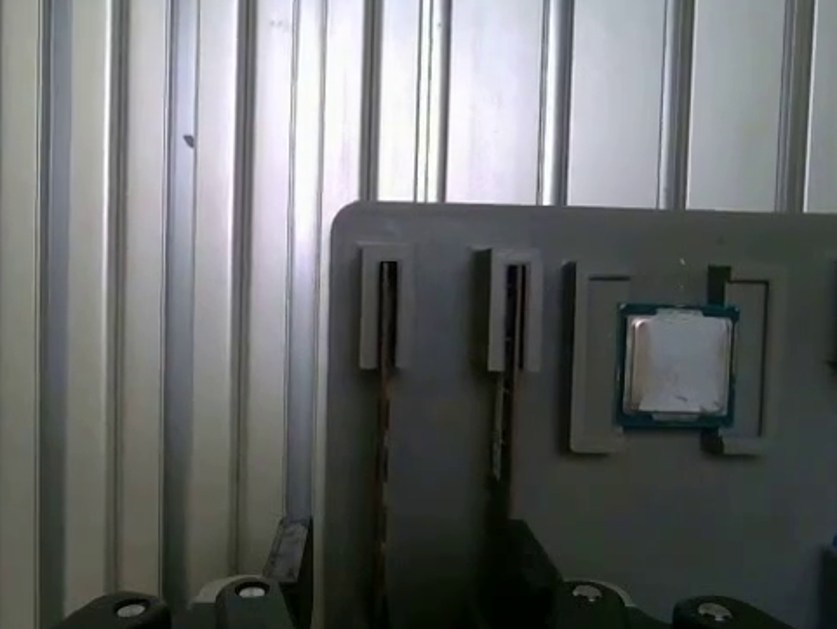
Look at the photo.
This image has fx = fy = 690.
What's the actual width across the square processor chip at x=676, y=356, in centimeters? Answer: 3.5
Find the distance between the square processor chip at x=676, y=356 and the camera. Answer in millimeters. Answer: 204
